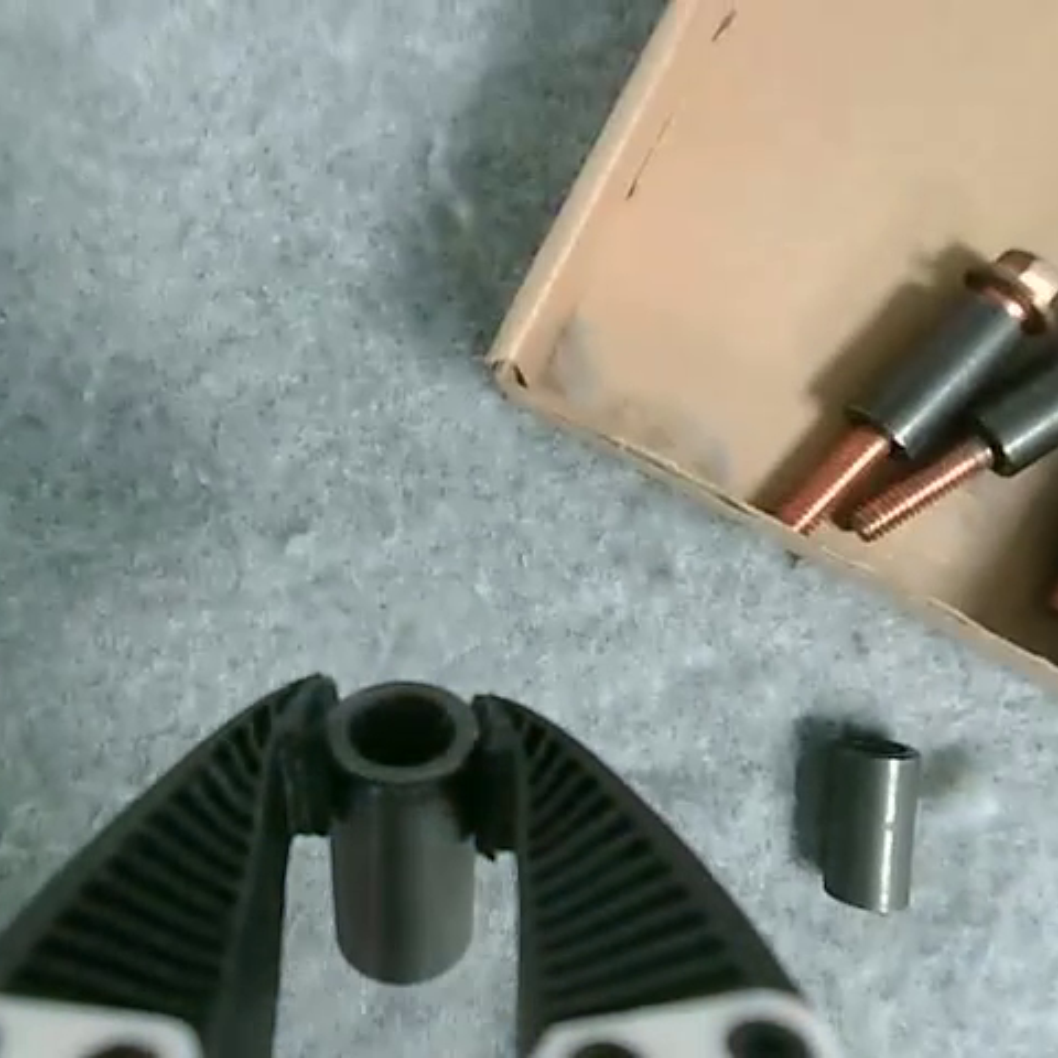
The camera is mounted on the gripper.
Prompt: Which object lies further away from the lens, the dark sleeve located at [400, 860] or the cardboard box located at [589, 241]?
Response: cardboard box

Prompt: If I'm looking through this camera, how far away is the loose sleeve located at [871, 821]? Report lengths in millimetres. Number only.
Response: 214

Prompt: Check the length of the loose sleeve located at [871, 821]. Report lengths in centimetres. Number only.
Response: 3.7

